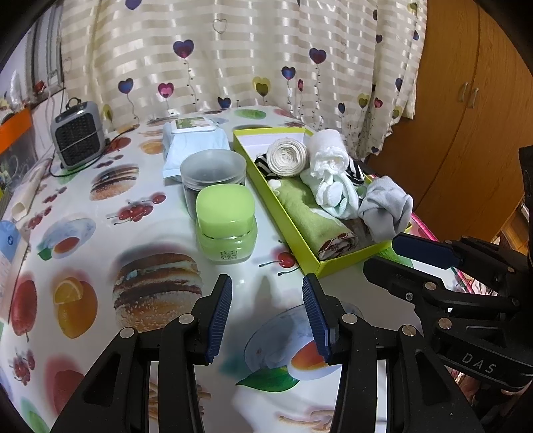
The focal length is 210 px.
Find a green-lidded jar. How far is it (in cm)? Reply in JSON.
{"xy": [226, 226], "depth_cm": 15.2}
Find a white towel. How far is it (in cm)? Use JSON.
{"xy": [385, 208], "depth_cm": 17.6}
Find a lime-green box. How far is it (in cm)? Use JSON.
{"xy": [250, 143], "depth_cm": 35.2}
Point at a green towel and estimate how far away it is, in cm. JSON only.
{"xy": [328, 238], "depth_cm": 17.6}
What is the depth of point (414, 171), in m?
0.762
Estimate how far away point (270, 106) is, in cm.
57.7
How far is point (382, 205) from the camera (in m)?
0.177
